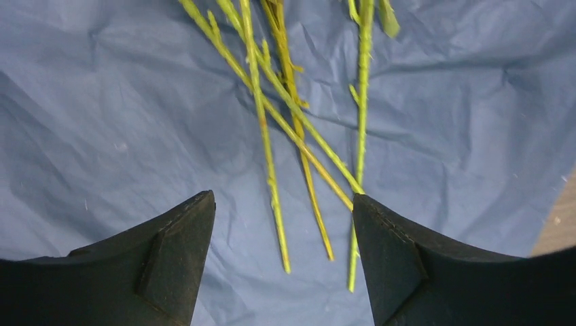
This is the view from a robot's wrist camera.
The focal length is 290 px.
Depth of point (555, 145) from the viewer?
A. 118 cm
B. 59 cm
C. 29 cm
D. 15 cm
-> C
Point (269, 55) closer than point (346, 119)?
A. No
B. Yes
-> B
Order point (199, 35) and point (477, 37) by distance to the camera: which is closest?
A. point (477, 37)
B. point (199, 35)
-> B
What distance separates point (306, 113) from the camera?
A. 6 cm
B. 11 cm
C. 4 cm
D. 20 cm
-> D
